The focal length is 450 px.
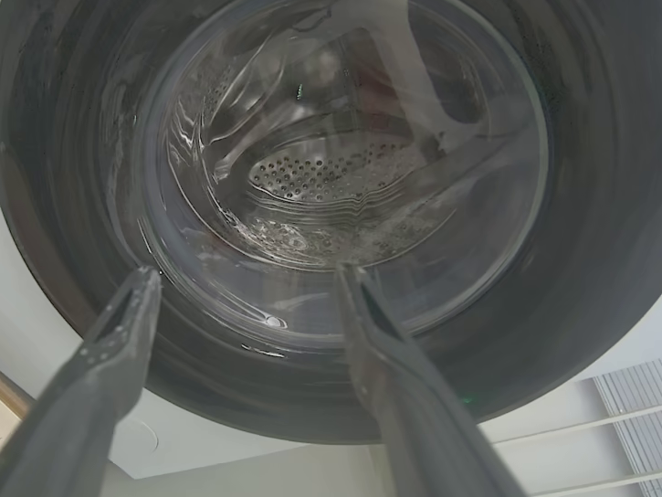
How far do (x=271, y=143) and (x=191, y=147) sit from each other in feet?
0.218

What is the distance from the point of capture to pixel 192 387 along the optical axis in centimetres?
42.3

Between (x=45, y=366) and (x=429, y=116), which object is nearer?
(x=429, y=116)

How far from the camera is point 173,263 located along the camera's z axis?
15.00 inches

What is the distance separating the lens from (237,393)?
428mm

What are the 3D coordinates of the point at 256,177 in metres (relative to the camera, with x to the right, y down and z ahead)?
(-0.065, -0.062, 0.384)

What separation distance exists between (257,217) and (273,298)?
0.260 feet

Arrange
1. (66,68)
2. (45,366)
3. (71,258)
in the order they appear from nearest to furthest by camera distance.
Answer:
(66,68) → (71,258) → (45,366)

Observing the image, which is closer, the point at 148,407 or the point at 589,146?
the point at 589,146

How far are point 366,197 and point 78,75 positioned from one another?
0.242 m

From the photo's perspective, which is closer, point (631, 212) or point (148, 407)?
point (631, 212)

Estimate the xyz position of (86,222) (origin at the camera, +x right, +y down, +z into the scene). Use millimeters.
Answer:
(-194, -21, 331)

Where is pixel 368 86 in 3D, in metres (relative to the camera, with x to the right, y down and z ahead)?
(0.027, -0.120, 0.338)

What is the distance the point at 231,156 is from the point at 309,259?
0.121 metres

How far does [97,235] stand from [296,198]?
17.2cm

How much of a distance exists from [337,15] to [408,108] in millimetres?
86

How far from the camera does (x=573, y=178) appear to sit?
321 mm

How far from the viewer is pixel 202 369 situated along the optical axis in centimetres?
41.6

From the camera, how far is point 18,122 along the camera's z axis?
278 millimetres

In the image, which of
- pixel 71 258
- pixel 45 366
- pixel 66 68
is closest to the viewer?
pixel 66 68

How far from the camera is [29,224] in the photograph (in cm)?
32.0

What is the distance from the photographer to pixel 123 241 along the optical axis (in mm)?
352

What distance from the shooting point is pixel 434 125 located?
35.0cm
